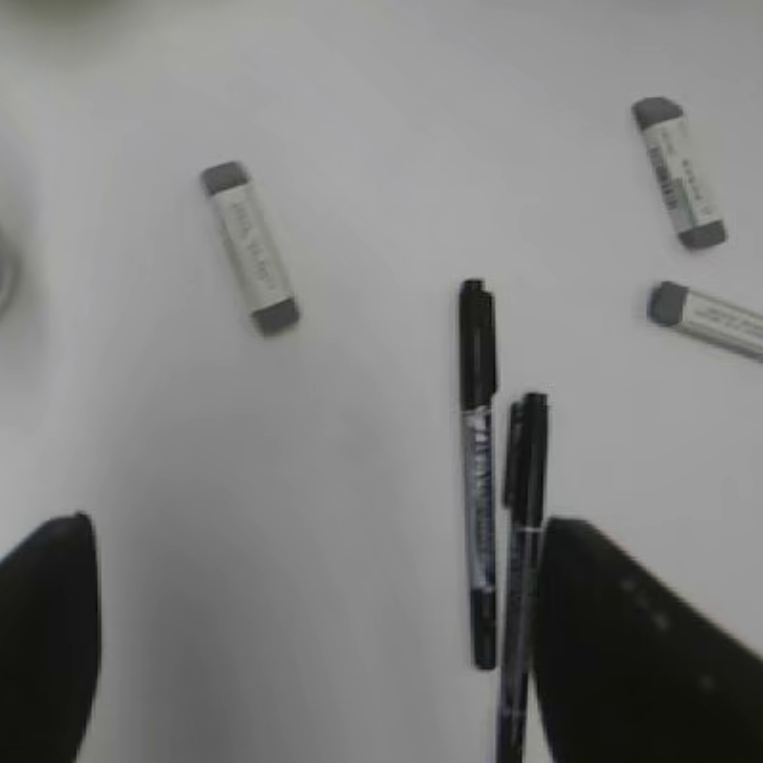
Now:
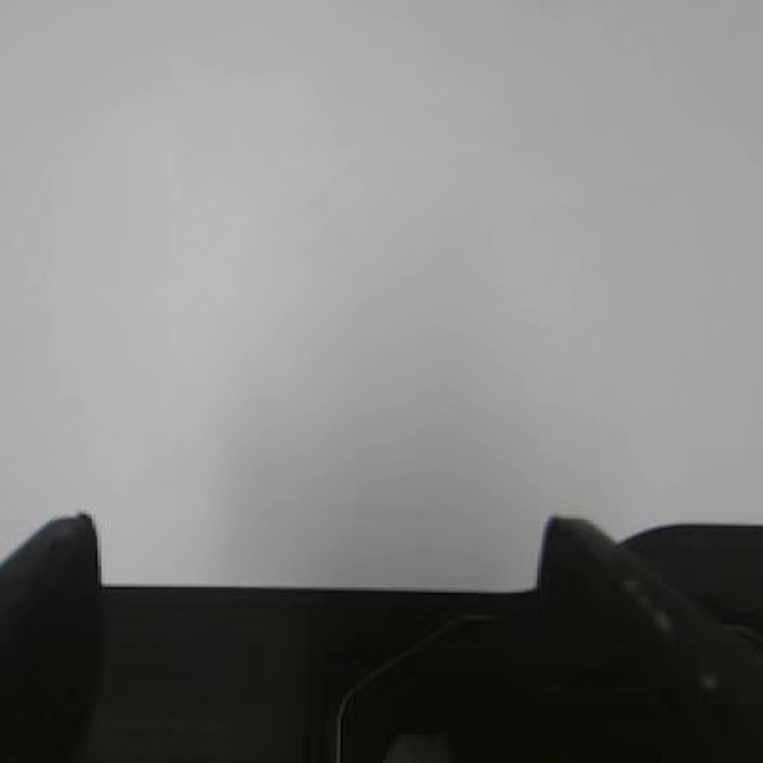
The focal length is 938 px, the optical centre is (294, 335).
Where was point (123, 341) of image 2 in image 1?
out of view
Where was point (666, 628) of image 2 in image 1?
on the gripper
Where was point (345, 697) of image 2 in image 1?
out of view
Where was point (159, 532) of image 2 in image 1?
out of view
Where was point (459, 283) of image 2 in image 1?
out of view
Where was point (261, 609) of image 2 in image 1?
out of view
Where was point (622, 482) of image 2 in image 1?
out of view
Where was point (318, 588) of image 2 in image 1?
out of view
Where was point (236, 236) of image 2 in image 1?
out of view
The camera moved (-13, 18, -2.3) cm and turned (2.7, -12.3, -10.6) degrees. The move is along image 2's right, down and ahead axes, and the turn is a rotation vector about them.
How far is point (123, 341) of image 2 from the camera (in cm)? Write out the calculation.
Same point in image 1: out of view, so can't triangulate
Estimated depth ≈ 33.5 cm
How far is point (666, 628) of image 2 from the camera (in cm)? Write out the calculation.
Same point in image 1: it moves with the camera, so can't triangulate
Estimated depth ≈ 8.9 cm
